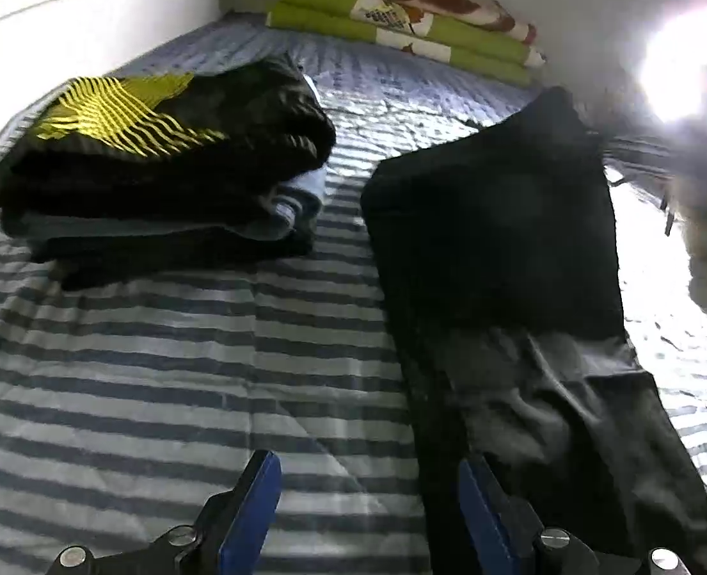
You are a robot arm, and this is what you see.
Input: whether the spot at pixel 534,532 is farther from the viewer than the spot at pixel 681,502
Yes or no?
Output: No.
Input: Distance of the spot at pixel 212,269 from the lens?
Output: ~27.4 cm.
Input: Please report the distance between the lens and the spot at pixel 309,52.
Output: ~92.9 cm.
